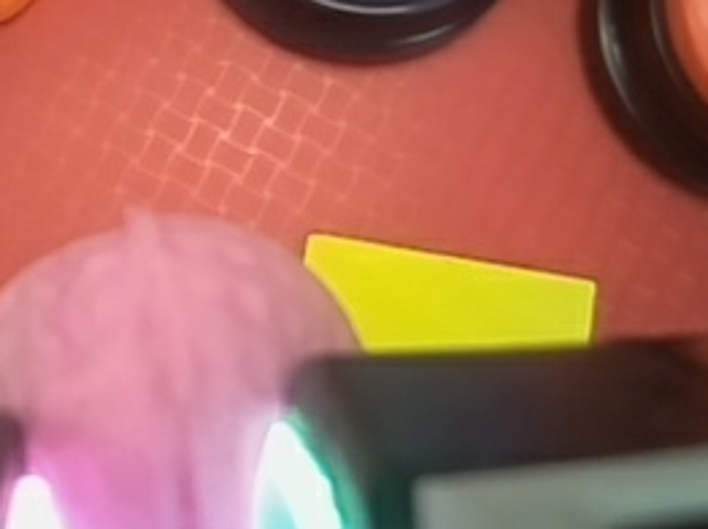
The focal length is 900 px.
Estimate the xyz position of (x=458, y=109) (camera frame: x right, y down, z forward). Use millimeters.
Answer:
(27, -39, 234)

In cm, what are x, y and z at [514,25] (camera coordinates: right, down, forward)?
(4.2, -6.2, 23.7)

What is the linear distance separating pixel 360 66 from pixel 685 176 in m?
0.088

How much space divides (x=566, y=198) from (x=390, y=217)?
0.045 meters

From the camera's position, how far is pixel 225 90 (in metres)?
0.223

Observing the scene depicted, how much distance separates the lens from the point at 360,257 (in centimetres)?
22.0

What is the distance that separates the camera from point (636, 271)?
0.796 ft

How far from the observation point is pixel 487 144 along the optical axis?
235 mm

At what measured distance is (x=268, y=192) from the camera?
0.224 metres

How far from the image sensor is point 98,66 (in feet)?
0.712

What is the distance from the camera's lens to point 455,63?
0.234 m

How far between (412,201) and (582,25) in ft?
0.211

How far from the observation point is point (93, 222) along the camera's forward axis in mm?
216

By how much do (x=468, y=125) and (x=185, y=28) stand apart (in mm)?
76

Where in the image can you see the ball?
(141, 368)
